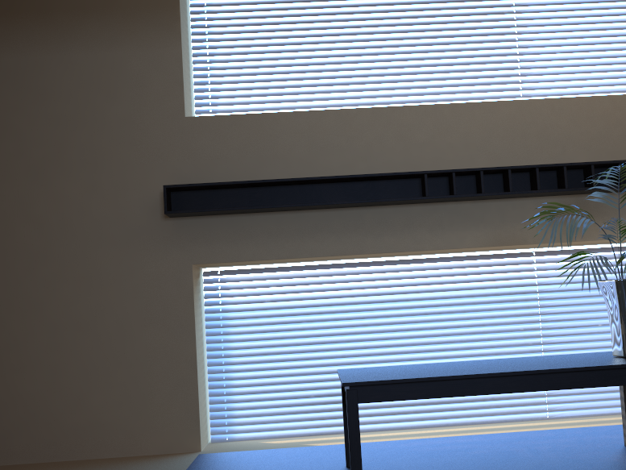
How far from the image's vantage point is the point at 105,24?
5.65 m

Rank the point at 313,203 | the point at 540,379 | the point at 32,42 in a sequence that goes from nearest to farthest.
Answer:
the point at 540,379 → the point at 313,203 → the point at 32,42

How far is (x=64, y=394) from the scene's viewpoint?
5345 mm

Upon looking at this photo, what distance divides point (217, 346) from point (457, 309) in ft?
6.42

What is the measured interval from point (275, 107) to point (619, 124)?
108 inches

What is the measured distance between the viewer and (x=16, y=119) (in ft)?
18.3

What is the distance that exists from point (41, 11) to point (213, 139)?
1657 millimetres

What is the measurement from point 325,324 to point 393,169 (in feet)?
4.45

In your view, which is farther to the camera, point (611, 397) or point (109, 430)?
point (611, 397)

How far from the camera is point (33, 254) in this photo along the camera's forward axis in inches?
215

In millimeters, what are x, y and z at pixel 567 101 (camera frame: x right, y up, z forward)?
(2000, 1050, 5576)

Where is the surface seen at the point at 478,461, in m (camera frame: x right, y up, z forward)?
(1.02, -1.39, 4.32)

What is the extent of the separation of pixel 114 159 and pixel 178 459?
2.29m

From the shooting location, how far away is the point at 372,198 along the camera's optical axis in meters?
5.47

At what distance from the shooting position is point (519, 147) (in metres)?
5.54

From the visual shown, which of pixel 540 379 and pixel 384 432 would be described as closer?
pixel 540 379

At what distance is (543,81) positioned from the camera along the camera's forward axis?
5949 millimetres

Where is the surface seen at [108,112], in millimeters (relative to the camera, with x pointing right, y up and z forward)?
(-1564, 935, 5577)

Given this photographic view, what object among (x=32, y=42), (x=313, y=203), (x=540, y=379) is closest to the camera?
(x=540, y=379)

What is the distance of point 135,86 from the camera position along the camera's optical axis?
18.4 ft

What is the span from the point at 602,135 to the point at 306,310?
271cm

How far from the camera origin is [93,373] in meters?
5.36

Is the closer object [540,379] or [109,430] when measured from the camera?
[540,379]
